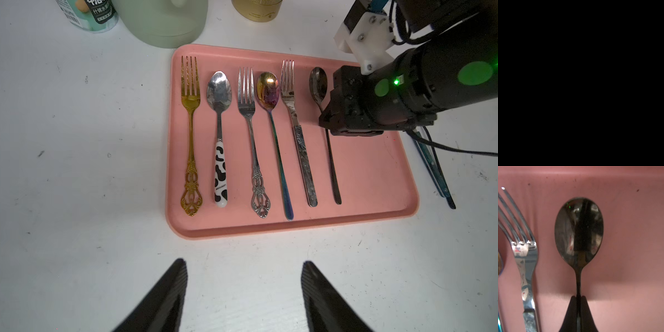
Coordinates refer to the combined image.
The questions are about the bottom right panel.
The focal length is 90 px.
[request] How far is the plain silver fork seen at (x=525, y=252) from me, looking through this camera in millimeters? Answer in JSON.
[reply] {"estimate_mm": 89}
[request] Could you check which is nearer to the camera, pixel (x=644, y=295) or pixel (x=587, y=305)? Answer in JSON.
[reply] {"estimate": "pixel (x=587, y=305)"}
[request] If you stretched a string from the plain silver fork seen at (x=525, y=252) straight to pixel (x=644, y=295), how long would it be in millimeters? Answer in JSON.
[reply] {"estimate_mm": 130}
[request] What's the camera depth reading for pixel (x=571, y=261) in millimeters? Answer in JSON.
[reply] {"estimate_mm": 81}
[request] What distance separates pixel (x=538, y=275) from the camera in millimeters? Answer in JSON.
[reply] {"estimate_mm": 96}
